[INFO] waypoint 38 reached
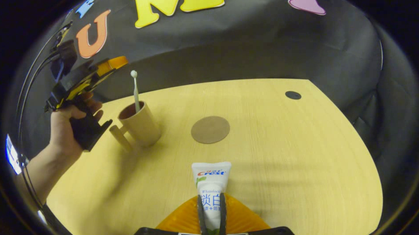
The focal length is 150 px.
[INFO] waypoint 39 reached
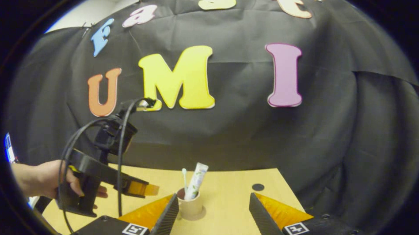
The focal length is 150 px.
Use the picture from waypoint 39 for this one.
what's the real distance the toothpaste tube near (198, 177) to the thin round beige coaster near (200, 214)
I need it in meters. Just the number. 0.154
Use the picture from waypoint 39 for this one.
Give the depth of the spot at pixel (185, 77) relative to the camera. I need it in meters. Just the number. 0.567
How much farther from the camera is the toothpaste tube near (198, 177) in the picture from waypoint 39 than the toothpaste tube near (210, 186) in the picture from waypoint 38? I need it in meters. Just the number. 0.273
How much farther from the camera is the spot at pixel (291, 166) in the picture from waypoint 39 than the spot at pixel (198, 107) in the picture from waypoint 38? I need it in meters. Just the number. 0.157
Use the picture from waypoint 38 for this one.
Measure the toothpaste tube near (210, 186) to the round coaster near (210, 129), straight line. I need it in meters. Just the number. 0.205
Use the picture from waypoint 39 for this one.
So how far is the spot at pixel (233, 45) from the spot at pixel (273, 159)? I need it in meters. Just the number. 0.609
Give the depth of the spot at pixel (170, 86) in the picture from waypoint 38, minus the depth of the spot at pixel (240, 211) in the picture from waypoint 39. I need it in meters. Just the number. 0.209
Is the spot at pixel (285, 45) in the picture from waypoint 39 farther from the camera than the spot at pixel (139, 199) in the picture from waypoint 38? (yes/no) Yes
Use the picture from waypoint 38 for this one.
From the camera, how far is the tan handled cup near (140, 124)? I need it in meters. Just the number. 0.287
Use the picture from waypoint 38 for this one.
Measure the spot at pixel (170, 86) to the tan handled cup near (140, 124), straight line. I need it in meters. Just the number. 0.326
